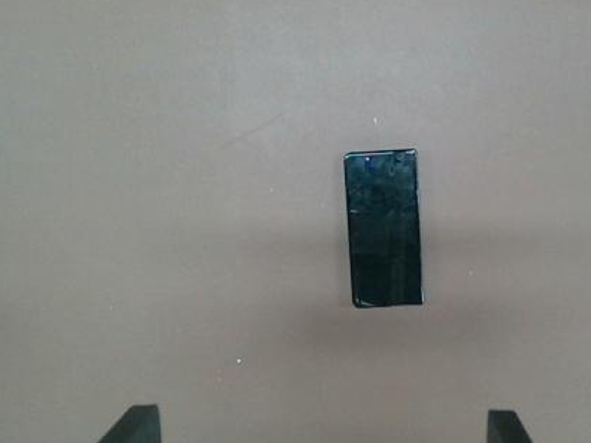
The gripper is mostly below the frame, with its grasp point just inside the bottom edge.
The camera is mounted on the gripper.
how much do we translate the arm in the plane at right angles to the fingers to target the phone at column 382, row 183
(in cm) Roughly is fine.

3 cm right / 5 cm up.

If the gripper moves 20 cm in the direction it points, is it still short of the phone at column 382, row 183, or not? Return a boolean.

True

